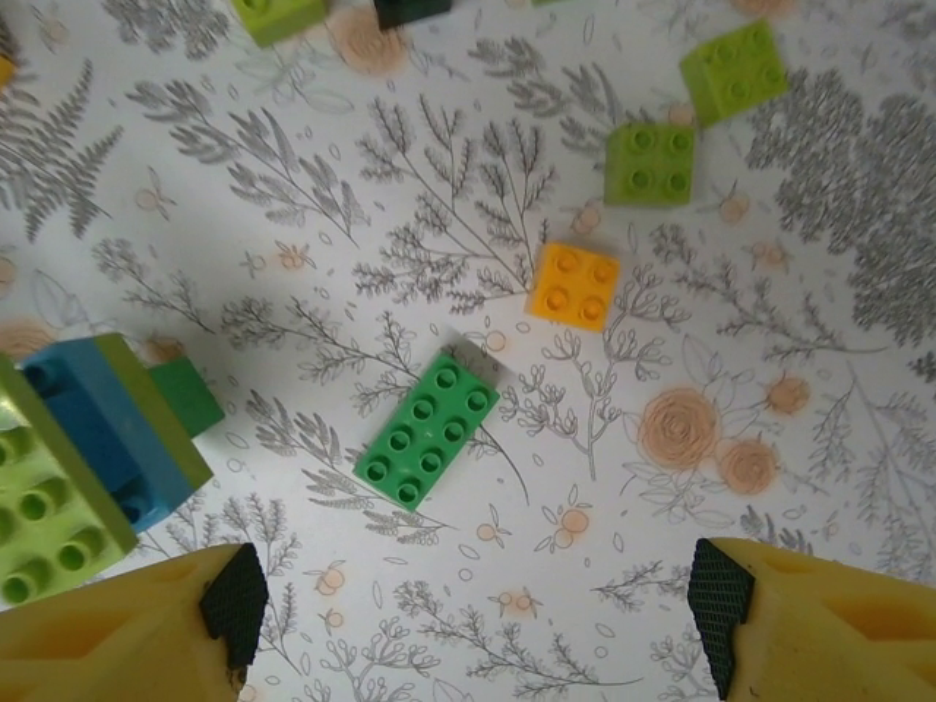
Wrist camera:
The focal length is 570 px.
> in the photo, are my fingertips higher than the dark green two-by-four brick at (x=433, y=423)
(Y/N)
N
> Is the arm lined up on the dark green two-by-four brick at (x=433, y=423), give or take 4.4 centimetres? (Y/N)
N
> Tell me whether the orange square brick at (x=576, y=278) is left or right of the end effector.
Right
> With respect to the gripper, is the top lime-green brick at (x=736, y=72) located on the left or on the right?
Right
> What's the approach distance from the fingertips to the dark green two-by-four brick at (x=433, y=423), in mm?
135 millimetres
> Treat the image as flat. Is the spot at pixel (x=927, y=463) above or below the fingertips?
Above
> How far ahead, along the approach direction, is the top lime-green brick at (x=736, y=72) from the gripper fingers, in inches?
7.5 inches
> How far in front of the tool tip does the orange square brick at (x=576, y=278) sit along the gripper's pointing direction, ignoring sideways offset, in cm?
15.9 centimetres
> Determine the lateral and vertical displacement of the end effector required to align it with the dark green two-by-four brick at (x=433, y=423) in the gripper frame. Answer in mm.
Left 16 millimetres, then down 57 millimetres
